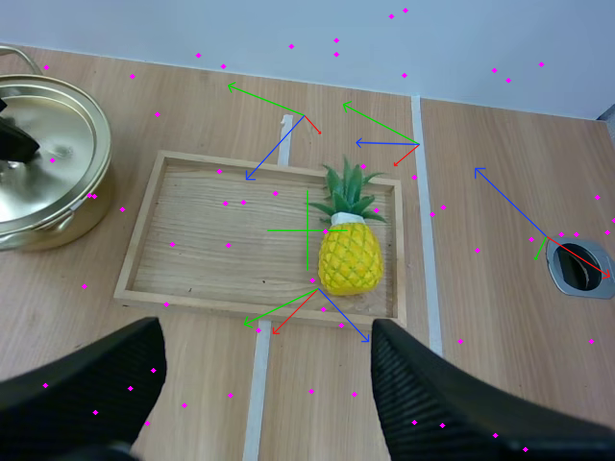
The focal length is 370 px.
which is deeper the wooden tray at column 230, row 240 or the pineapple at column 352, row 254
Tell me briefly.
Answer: The wooden tray is further.
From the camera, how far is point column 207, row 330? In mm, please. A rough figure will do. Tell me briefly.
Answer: 340 mm, roughly.
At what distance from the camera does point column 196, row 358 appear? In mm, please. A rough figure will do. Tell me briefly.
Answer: The camera is 329 mm from point column 196, row 358.
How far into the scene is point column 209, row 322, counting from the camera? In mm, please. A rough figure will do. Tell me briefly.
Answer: Its depth is about 343 mm.
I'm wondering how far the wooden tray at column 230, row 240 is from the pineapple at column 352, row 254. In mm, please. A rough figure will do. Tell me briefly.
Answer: approx 128 mm
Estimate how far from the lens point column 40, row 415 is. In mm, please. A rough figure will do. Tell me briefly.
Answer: Roughly 65 mm.
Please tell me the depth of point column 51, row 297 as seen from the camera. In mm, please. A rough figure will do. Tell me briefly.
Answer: Roughly 337 mm.
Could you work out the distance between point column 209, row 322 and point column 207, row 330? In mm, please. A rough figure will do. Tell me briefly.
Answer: About 8 mm, straight-line.
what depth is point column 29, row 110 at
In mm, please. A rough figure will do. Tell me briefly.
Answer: It's roughly 335 mm from the lens.
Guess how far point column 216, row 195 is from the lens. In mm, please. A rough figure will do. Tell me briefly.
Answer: Looks like 389 mm.
